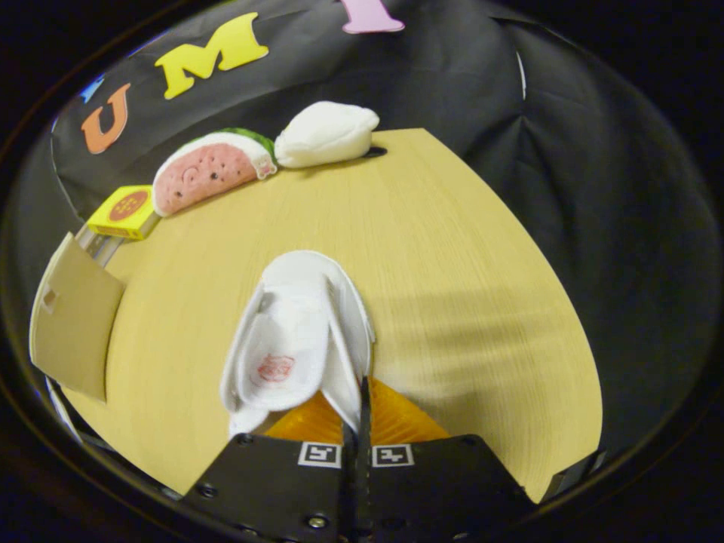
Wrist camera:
farther from camera: the spot at (517, 249) than the spot at (535, 175)? -> No.
How far from the camera would you say the spot at (185, 234) is (inches)? Round it. Write numbers in words. -> Fourteen inches.
distance camera the spot at (192, 415)
In inches, please. Round it. Write numbers in words. -> Five inches.
How far does the spot at (455, 164) lie from the point of view of this shot (inches)? Round it. Write numbers in words. -> Fourteen inches.
Does the spot at (192, 144) or the spot at (498, 389) sit farther from the camera? -> The spot at (192, 144).
How far apart, point to point, are the spot at (517, 249) and the spot at (185, 234) (inches)? Round it. Write numbers in words. -> Nineteen inches.
